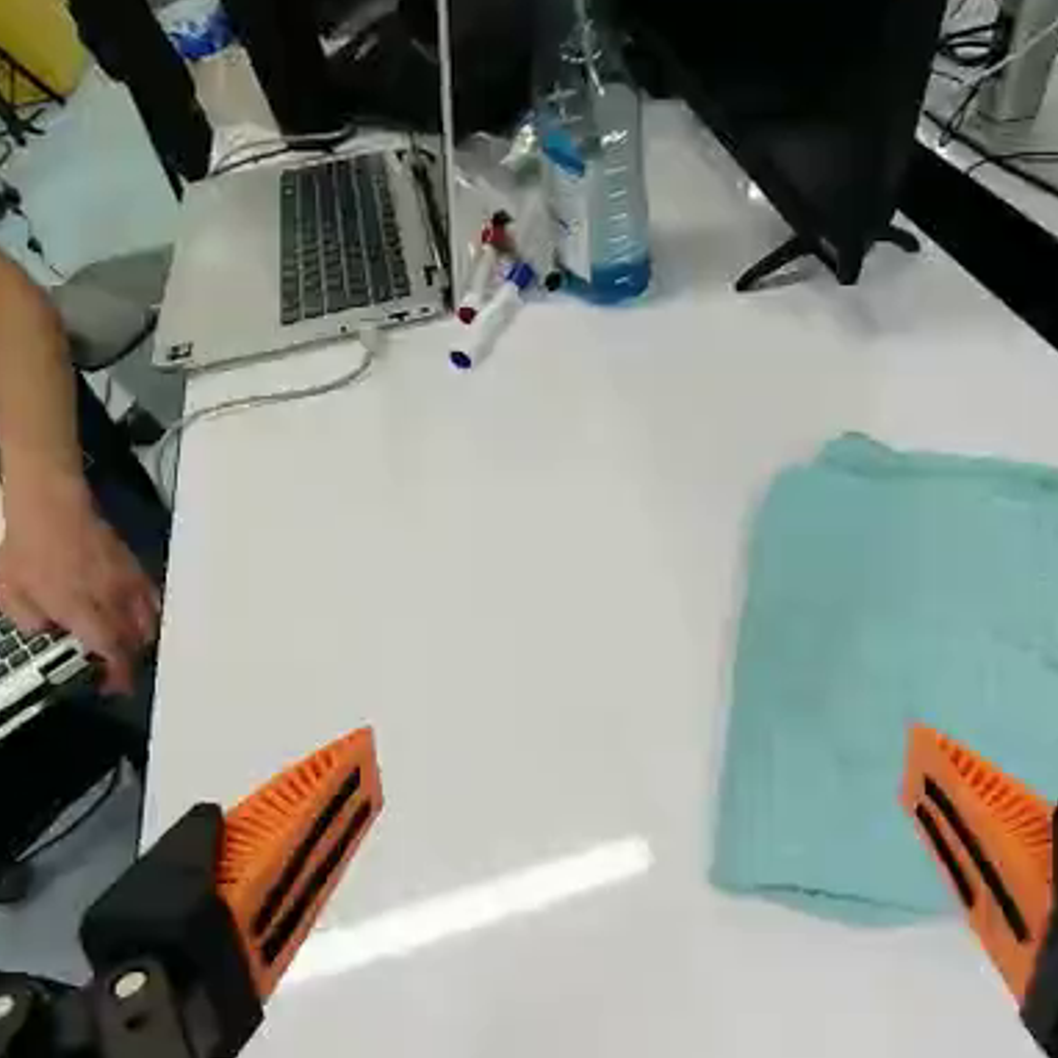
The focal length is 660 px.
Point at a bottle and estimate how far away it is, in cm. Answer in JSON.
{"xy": [588, 103], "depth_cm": 42.2}
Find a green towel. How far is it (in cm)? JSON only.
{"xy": [920, 585], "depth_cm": 33.2}
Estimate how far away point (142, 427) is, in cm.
151.3
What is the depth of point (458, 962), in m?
0.26
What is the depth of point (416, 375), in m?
0.48
